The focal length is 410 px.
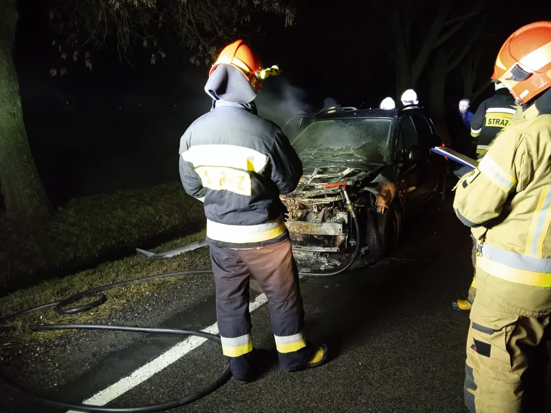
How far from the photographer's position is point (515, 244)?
79.2 inches

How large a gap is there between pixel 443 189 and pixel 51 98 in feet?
25.7

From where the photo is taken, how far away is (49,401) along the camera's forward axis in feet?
8.93

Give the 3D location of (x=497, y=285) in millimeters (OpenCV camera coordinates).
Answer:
(1120, 400, 2061)

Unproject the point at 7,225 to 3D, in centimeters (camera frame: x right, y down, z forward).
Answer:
(-371, 27, 566)

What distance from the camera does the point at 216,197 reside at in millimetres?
2693

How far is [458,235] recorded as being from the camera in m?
5.94

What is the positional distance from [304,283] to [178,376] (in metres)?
1.88

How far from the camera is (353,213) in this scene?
4.50 metres

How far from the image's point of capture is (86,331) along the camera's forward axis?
362 cm

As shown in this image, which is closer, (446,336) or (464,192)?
(464,192)

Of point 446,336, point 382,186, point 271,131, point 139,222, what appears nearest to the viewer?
point 271,131

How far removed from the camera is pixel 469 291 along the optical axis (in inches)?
145

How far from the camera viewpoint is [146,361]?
10.5ft

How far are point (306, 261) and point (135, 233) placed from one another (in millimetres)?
2547

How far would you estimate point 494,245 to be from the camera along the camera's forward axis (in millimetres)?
2098

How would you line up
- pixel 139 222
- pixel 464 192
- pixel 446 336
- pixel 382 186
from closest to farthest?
pixel 464 192
pixel 446 336
pixel 382 186
pixel 139 222

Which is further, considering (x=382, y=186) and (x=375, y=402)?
(x=382, y=186)

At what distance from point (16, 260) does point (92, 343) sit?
2.03 meters

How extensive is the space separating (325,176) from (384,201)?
77 cm

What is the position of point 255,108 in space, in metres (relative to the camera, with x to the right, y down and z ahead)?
(-0.13, -0.67, 2.79)

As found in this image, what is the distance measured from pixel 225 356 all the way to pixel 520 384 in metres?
1.94
